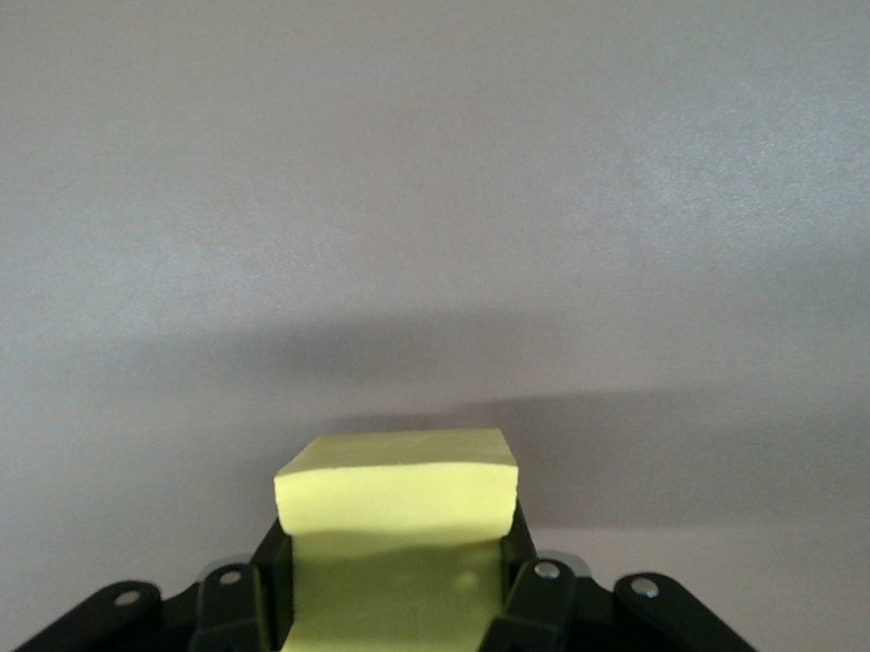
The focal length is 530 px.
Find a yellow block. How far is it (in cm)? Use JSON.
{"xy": [397, 516], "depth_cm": 12.9}
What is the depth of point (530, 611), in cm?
9.7
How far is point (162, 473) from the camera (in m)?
0.28
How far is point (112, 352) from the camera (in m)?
0.27
